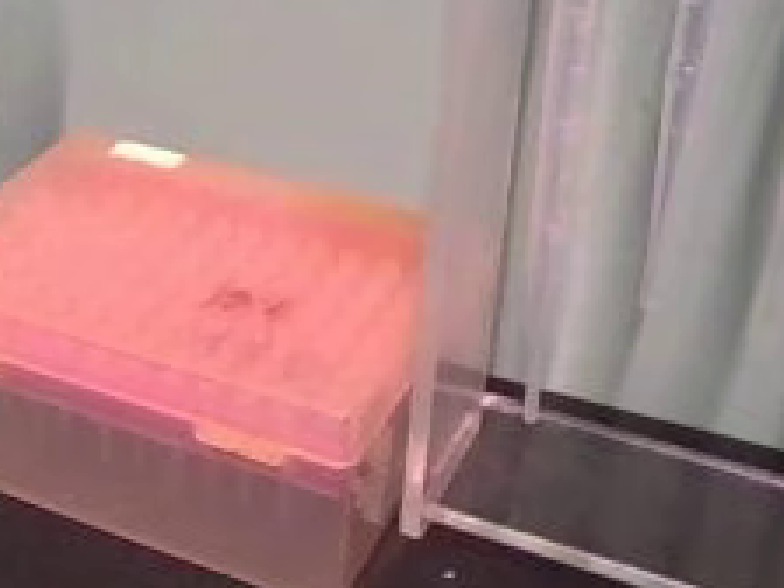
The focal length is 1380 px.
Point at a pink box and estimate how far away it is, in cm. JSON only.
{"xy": [155, 341], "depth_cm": 29.2}
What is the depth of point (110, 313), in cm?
30.0
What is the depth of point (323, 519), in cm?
28.1
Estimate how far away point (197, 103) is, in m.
0.36
